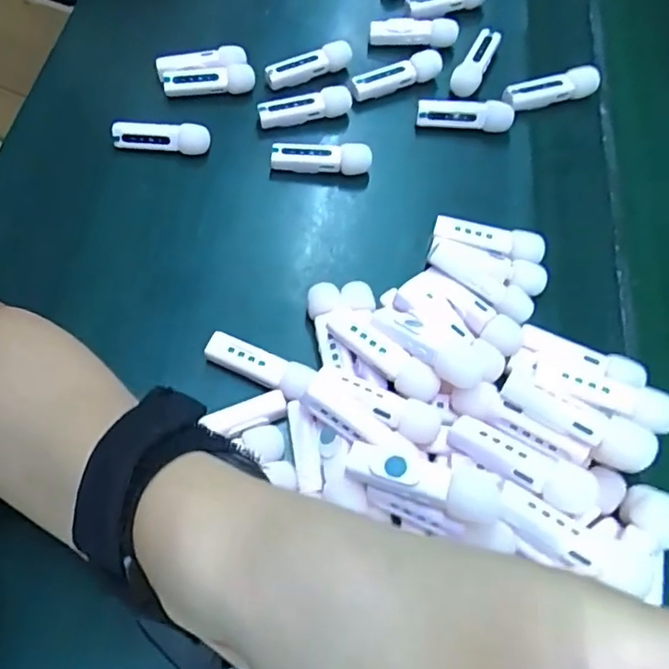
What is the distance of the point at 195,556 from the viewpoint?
12.9cm

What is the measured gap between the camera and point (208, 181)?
38.1 cm

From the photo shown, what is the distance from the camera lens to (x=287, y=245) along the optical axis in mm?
357

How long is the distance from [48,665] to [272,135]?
1.075 ft

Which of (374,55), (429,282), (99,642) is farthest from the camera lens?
(374,55)

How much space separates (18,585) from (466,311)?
10.13 inches

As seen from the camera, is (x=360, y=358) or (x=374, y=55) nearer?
(x=360, y=358)

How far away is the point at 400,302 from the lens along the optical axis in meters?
0.318

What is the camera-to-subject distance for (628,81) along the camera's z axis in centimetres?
115.8

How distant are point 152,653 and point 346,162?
29.0 cm

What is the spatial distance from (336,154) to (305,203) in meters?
0.037

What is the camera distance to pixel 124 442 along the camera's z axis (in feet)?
0.540

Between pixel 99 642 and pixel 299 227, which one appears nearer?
pixel 99 642

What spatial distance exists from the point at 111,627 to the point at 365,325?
0.186 metres

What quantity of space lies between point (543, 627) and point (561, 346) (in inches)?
9.16

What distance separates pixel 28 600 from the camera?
0.262m

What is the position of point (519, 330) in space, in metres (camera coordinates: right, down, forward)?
(0.097, -0.004, 0.328)

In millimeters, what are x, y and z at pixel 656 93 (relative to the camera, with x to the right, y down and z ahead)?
(617, -474, 1176)

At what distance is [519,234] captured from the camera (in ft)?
1.171

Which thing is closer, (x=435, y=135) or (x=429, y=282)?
(x=429, y=282)

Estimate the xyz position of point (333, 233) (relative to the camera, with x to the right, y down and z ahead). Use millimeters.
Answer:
(-2, -65, 366)

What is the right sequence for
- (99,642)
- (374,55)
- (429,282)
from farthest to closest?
1. (374,55)
2. (429,282)
3. (99,642)

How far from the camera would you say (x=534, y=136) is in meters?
0.409
